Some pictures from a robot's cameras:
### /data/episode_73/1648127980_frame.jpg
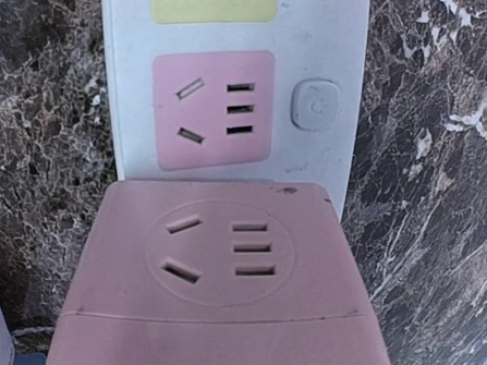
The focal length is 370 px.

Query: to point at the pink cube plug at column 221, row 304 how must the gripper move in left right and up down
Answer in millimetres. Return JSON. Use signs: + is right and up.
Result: {"right_mm": 1, "up_mm": 33}
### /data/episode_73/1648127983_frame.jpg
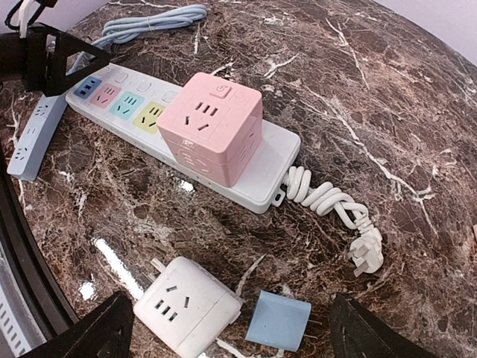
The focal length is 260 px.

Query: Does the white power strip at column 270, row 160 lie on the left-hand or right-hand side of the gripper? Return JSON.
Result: {"value": "right"}
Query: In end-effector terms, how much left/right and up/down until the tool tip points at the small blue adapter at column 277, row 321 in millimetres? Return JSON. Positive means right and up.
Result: {"right_mm": 34, "up_mm": -81}
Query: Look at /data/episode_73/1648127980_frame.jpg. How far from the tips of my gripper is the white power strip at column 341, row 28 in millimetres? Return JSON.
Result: {"value_mm": 95}
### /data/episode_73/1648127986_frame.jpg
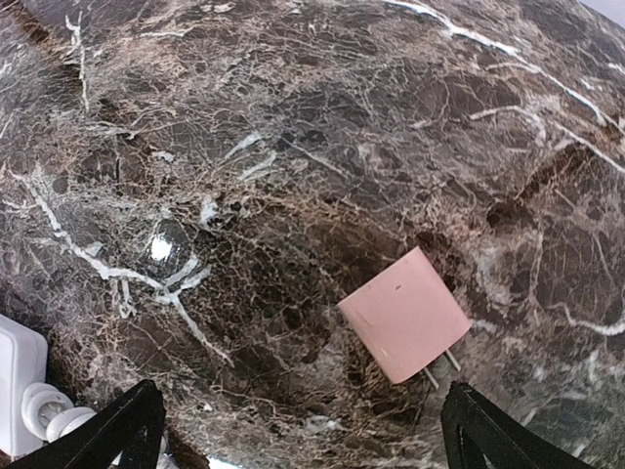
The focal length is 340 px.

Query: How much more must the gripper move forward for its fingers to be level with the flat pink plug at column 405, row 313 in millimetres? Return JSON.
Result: {"value_mm": 38}
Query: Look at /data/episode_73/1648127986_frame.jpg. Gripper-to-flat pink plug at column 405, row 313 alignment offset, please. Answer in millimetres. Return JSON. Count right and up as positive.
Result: {"right_mm": 40, "up_mm": 6}
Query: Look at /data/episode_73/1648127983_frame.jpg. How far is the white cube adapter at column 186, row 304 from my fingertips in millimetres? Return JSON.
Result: {"value_mm": 72}
